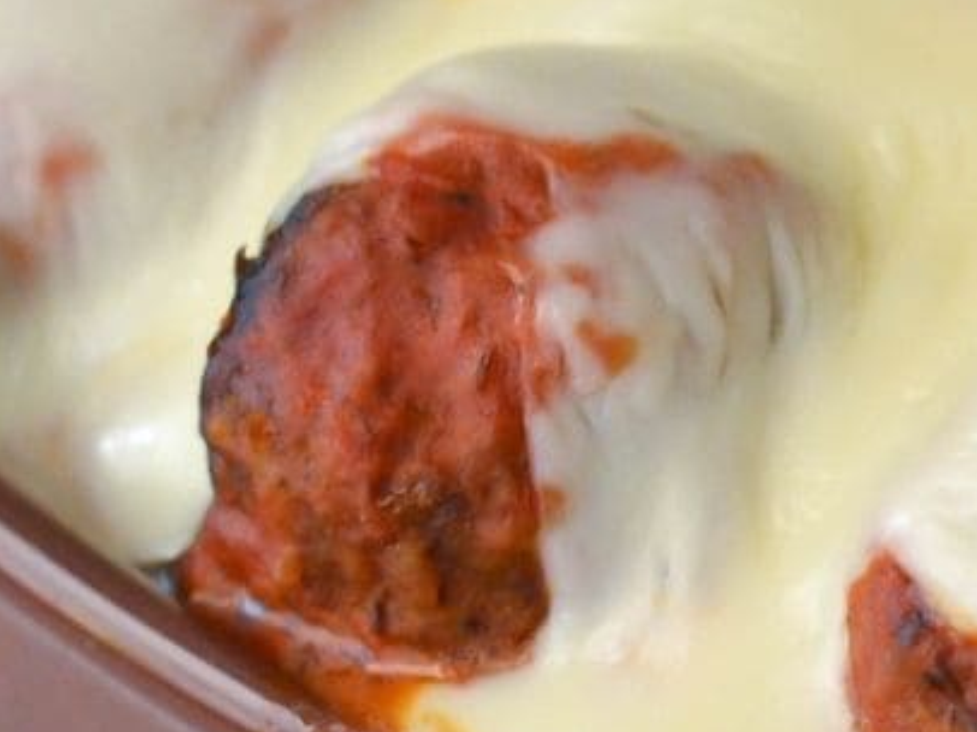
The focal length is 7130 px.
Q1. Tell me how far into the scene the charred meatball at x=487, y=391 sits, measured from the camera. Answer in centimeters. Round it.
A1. 41

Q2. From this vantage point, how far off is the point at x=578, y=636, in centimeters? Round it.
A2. 40

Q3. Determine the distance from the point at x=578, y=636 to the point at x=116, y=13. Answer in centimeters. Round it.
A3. 6

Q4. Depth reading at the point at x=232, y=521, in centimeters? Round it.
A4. 41

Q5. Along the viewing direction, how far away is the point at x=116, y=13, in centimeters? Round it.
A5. 44

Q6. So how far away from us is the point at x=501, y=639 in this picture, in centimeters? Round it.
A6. 40

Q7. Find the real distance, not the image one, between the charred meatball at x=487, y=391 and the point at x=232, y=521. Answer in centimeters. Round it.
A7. 2

